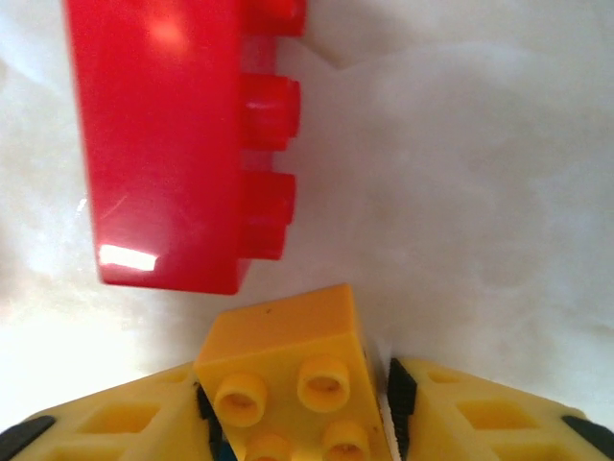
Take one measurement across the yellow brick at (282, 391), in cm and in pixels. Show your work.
Real size ≈ 3.0 cm
Endpoints: (215, 408), (370, 371)
Size in the image = sqrt((370 - 215)^2 + (408 - 371)^2) = 159 px
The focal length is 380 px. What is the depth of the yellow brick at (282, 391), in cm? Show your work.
Depth = focal length * real size / size in the image = 380 * 3.0 / 159 = 7.2 cm
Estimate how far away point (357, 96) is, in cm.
7.1
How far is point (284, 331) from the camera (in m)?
0.07
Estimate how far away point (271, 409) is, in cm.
7.5
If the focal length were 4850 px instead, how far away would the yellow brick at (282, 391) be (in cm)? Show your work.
Depth = focal length * real size / size in the image = 4850 * 3.0 / 159 = 91.5 cm
